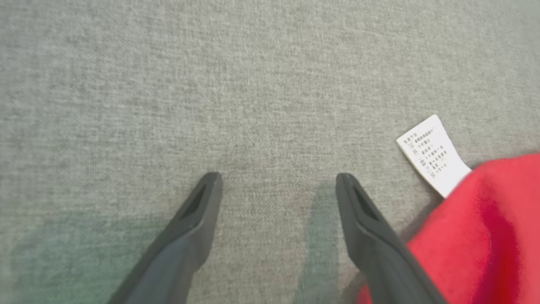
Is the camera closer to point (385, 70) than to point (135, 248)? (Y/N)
N
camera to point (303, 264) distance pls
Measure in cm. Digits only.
9.6
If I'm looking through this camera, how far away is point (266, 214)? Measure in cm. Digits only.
9.4
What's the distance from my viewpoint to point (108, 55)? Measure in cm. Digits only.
8.8
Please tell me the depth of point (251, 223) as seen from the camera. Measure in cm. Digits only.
9.2
